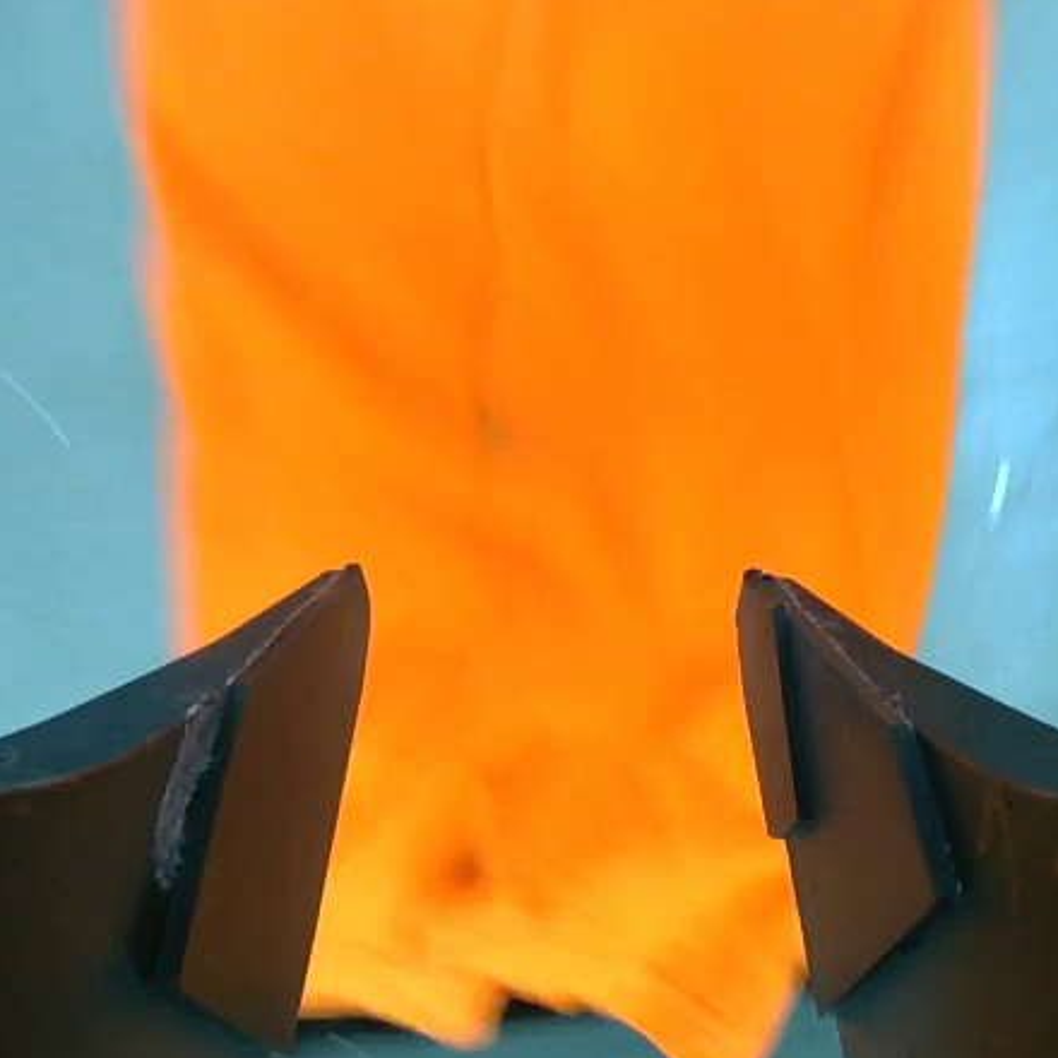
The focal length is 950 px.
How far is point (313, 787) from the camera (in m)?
0.120
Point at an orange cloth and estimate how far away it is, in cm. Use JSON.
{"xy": [561, 227], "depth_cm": 22.5}
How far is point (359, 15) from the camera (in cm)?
22.2
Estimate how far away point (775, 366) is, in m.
0.228
